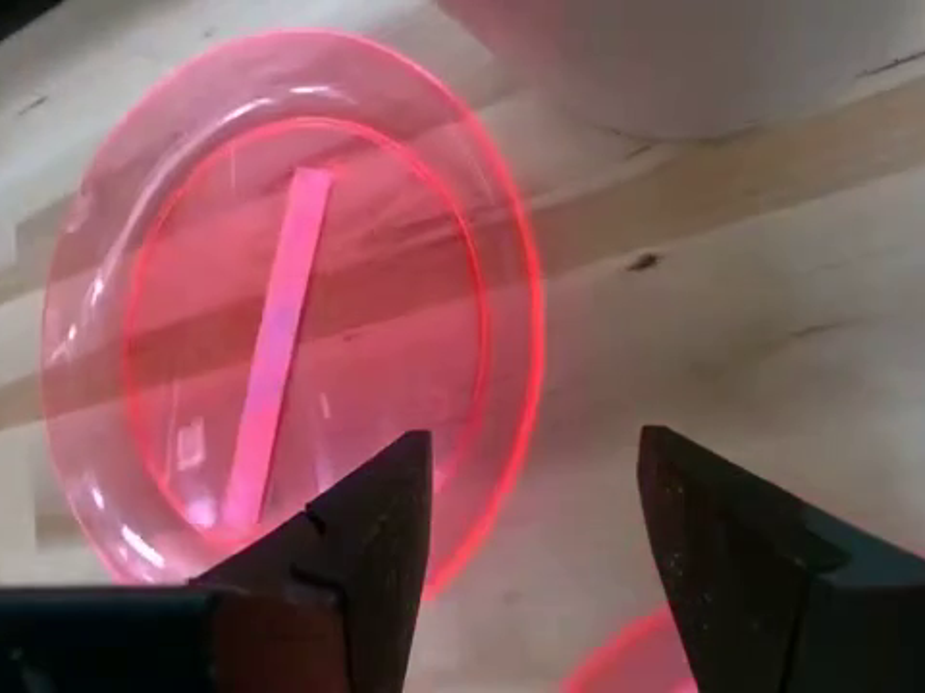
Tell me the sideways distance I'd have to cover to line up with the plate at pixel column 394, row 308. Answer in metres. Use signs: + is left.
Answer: +0.032
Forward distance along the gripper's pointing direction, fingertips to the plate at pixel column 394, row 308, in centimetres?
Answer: 5.6
